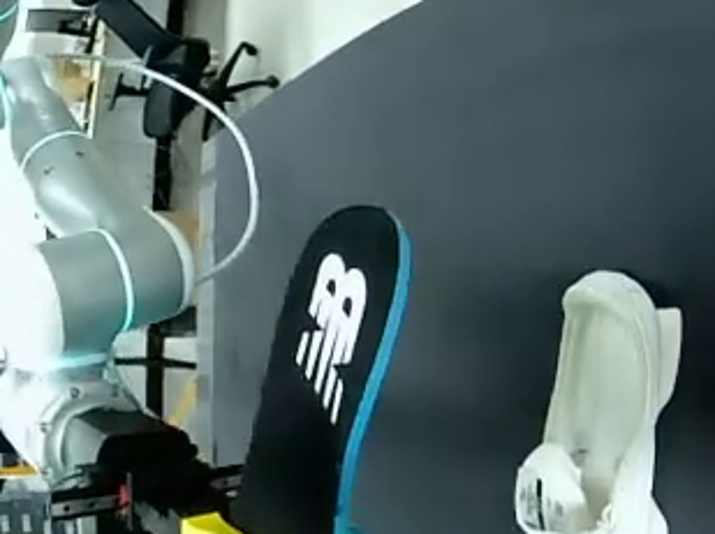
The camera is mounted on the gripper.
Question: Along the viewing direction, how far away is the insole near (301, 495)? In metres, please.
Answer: about 0.166 m

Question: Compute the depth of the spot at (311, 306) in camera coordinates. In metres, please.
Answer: about 0.188 m

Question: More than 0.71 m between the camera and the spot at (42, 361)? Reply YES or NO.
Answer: NO

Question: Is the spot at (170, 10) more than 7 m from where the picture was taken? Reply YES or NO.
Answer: NO

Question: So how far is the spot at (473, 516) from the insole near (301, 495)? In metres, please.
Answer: about 0.353 m

